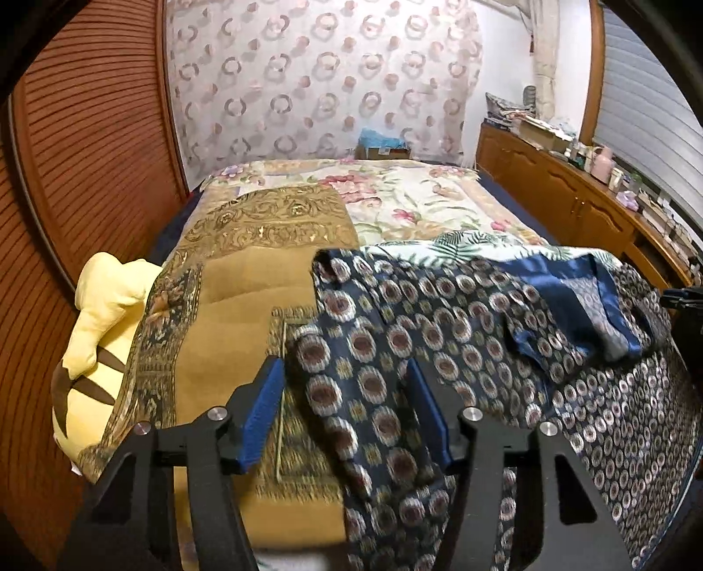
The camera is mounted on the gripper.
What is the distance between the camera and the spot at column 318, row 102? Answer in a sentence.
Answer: The depth is 153 cm.
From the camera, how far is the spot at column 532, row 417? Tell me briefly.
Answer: Depth: 14 cm.
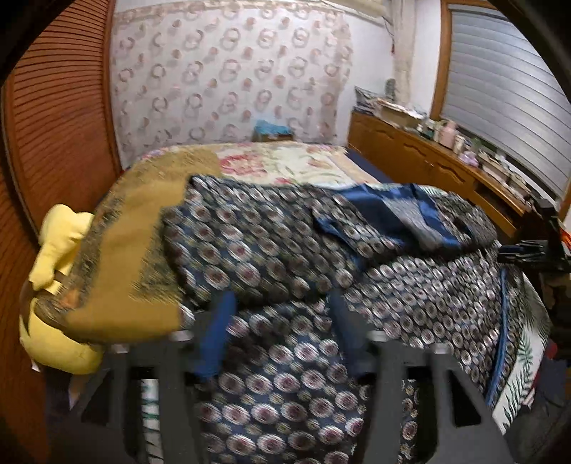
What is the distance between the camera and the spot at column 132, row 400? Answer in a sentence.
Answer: The depth is 5 cm.
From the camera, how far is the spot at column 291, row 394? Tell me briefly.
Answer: Depth: 13 cm.
